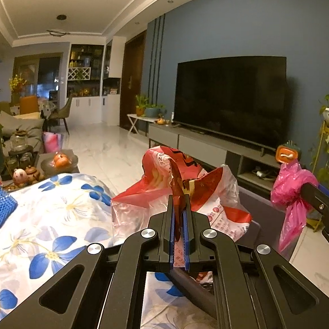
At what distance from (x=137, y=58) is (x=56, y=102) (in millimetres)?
2537

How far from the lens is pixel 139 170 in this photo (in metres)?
1.856

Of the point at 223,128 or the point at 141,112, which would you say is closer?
the point at 223,128

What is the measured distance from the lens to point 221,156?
147.8 cm

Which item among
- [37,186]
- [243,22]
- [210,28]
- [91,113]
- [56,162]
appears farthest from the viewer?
[91,113]

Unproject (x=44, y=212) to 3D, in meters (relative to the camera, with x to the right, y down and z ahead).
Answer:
(-0.229, 0.092, 0.262)

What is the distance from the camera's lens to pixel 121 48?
3690mm

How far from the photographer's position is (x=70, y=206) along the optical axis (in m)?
0.293

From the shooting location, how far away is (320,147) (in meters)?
0.839

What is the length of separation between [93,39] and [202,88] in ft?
13.270

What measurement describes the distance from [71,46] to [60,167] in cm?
475.3

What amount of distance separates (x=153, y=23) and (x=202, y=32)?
4.951 feet

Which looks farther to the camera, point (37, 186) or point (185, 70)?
point (185, 70)

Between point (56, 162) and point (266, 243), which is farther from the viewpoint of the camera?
point (56, 162)

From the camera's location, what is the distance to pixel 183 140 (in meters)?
1.870

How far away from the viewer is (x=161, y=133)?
2.204 metres

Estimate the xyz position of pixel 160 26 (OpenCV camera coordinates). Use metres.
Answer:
(-0.131, -2.490, 2.419)

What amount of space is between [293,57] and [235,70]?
2.008 ft

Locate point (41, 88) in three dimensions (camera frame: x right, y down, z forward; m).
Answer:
(-3.411, -1.997, 3.501)

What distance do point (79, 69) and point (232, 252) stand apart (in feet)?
17.264

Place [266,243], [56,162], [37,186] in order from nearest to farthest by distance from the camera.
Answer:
[266,243] < [37,186] < [56,162]

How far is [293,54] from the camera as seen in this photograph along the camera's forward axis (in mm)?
977

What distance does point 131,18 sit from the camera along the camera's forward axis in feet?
8.191
